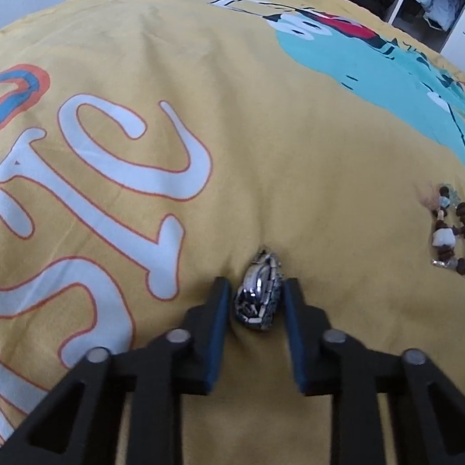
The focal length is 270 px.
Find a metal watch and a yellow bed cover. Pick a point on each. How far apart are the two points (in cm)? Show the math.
Metal watch: at (258, 299), depth ~ 10.0 cm
Yellow bed cover: at (304, 139), depth ~ 16.6 cm
Offset across the image ~ 8.7 cm
Depth offset = 16.6 - 10.0 = 6.6 cm
Distance = sqrt(offset across the image**2 + depth offset**2) = sqrt(8.7**2 + 6.6**2) = 10.9 cm
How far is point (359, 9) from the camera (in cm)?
64.6
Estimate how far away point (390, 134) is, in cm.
19.8
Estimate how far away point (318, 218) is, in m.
0.136
